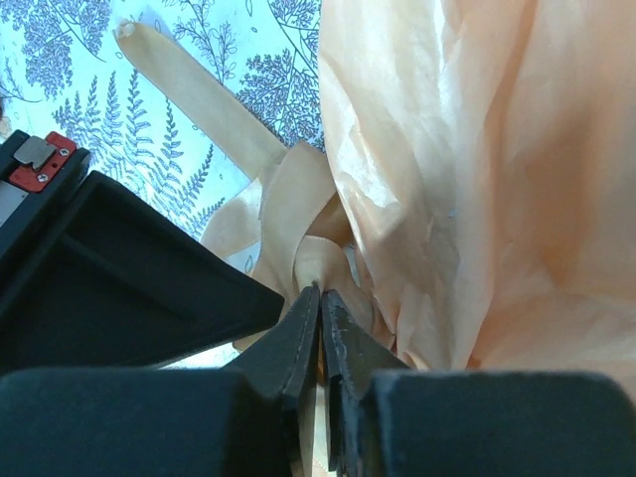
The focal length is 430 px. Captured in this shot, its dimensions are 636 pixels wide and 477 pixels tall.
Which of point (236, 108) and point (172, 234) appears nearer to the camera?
point (172, 234)

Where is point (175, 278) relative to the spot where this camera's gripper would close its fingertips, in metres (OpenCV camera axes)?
(-0.049, -0.006, -0.004)

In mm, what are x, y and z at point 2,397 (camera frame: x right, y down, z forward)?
(-24, 12, 33)

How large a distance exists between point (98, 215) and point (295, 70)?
109 millimetres

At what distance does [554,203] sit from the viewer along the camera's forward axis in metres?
0.148

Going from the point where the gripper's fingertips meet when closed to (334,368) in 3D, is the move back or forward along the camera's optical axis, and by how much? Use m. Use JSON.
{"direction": "back", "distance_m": 0.068}

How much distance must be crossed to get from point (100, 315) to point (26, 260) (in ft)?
0.084

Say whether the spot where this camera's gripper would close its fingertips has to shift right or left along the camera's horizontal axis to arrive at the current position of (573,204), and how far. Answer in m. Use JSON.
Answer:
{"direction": "right", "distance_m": 0.087}

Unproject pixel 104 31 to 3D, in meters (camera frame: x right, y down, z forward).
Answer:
(-0.126, -0.123, 0.255)

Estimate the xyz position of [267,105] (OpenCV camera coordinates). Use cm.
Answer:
(-2.4, -6.3, 20.6)

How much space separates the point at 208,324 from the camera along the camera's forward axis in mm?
145

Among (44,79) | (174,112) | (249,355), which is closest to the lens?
(249,355)

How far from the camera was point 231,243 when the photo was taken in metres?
0.214

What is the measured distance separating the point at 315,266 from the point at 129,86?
17.4cm

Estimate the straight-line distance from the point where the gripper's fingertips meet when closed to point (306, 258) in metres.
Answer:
0.018

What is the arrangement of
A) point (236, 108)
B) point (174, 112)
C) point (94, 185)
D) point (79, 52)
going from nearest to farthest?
1. point (94, 185)
2. point (236, 108)
3. point (174, 112)
4. point (79, 52)

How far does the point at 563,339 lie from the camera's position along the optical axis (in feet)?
0.467

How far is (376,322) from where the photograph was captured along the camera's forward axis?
6.06 inches

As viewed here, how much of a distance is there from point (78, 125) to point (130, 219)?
0.181m

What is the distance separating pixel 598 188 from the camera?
0.462ft

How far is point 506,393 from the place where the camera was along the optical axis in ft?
0.106

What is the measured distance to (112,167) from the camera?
0.267m

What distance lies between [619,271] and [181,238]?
0.148m

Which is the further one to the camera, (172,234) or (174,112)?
(174,112)

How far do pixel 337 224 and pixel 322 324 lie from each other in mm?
60

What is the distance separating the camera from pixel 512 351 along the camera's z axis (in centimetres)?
14.8

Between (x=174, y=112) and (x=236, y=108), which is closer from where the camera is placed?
(x=236, y=108)
